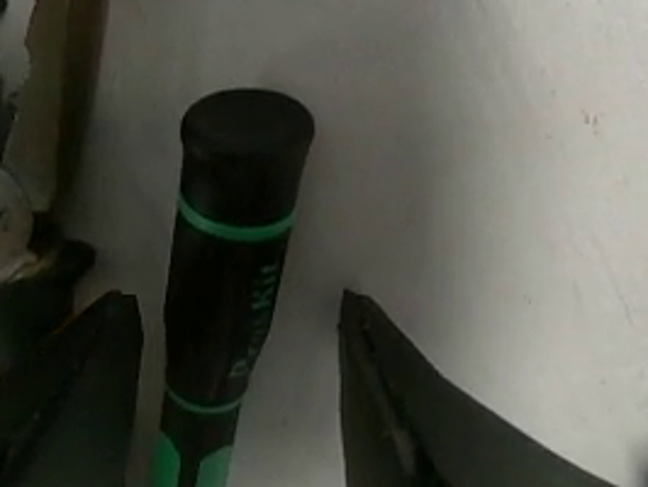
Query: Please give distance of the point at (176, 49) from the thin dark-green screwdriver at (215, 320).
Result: ~3.8 cm
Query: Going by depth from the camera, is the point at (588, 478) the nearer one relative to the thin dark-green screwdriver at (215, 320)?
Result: yes
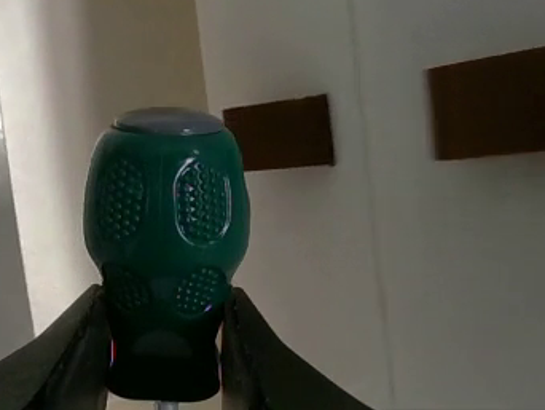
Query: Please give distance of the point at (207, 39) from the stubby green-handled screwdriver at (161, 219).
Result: ~11.9 cm
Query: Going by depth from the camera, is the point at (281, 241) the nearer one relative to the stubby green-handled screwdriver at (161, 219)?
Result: no
